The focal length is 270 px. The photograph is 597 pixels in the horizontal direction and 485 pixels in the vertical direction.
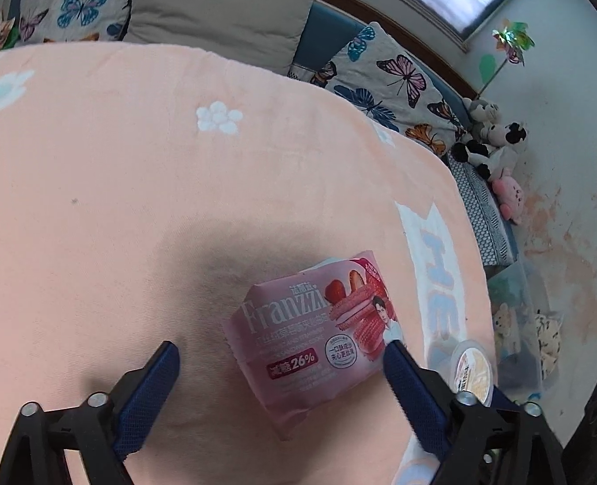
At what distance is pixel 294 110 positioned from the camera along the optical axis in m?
0.248

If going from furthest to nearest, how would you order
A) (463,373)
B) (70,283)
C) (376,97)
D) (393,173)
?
(376,97) > (393,173) > (463,373) > (70,283)

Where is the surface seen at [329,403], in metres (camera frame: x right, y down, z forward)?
(0.019, 0.089, 0.133)

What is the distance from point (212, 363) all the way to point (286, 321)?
44mm

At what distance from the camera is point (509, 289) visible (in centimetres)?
63.0

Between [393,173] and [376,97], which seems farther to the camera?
[376,97]

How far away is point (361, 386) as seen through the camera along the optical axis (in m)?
0.147

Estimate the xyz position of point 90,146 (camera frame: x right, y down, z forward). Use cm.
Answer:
(-13.7, -7.0, 13.5)

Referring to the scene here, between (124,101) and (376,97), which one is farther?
(376,97)

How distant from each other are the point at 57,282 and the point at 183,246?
7.3cm

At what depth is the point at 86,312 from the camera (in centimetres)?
9.7

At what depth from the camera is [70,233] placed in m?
0.109

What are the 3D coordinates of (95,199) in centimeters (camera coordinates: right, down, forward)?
(-11.5, -2.8, 12.4)

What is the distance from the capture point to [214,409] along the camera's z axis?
0.348ft

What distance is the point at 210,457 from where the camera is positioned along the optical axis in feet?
0.303

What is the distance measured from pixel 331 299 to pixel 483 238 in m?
0.944

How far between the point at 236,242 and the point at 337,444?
5.18 inches

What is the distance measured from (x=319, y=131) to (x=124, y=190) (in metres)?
0.182

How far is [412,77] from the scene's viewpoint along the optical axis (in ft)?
2.550

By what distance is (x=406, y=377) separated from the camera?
0.279ft

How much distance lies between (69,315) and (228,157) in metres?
0.143

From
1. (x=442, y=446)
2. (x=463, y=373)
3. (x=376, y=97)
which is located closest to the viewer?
(x=442, y=446)
